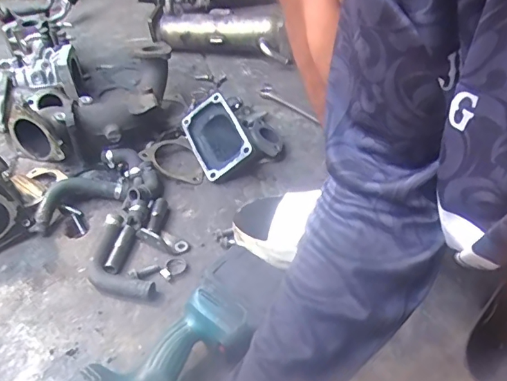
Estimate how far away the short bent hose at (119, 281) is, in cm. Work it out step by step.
Endpoints: (107, 214), (150, 300)
Real size: about 13.6 cm
Apparent size = sqrt((150 - 107)^2 + (300 - 214)^2) = 96 px
Focal length: about 460 px
Depth = focal length * real size / apparent size = 460 * 13.6 / 96 = 65.2 cm
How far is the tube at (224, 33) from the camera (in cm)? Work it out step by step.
Endpoints: (156, 23), (288, 40)
Real size: about 32.8 cm
Apparent size = sqrt((288 - 156)^2 + (40 - 23)^2) = 133 px
Depth = focal length * real size / apparent size = 460 * 32.8 / 133 = 113.4 cm
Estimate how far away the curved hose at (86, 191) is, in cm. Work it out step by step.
Endpoints: (30, 231), (125, 187)
Real size: about 17.0 cm
Apparent size = sqrt((125 - 30)^2 + (231 - 187)^2) = 105 px
Depth = focal length * real size / apparent size = 460 * 17.0 / 105 = 74.5 cm
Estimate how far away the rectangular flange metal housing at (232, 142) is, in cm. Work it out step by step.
Endpoints: (210, 94), (247, 164)
Real size: about 14.7 cm
Apparent size = sqrt((247 - 210)^2 + (164 - 94)^2) = 79 px
Depth = focal length * real size / apparent size = 460 * 14.7 / 79 = 85.6 cm
